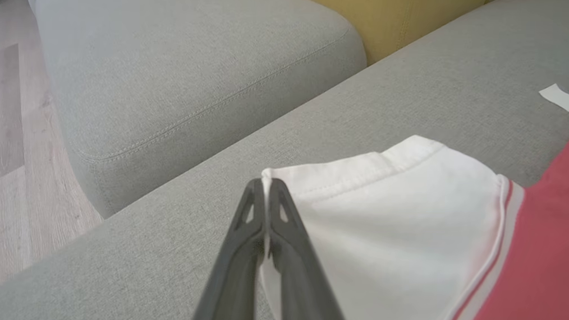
Operator: As seen in the photo, which lies farther from the camera: the spot at column 553, row 295 or the spot at column 93, row 269?
Robot: The spot at column 93, row 269.
Operator: Which object has the greater depth, the spot at column 386, row 40 or the spot at column 128, row 74?
Robot: The spot at column 386, row 40.
Operator: Please tell me the depth of the spot at column 18, row 52 as seen from the camera. Roughly is fine.
Robot: 1385 mm.
Operator: what is distance of the spot at column 338, row 133 to the camera
Roughly is fine.
Robot: 290 mm.
Operator: What depth would a depth sensor at the camera report for the spot at column 434, row 117? Roughly is fine.
Robot: 284 mm.
Operator: In three-dimensional space, how far apart are the spot at column 553, row 295 and the spot at column 93, row 269? Roughly is fine.
Robot: 335 mm.
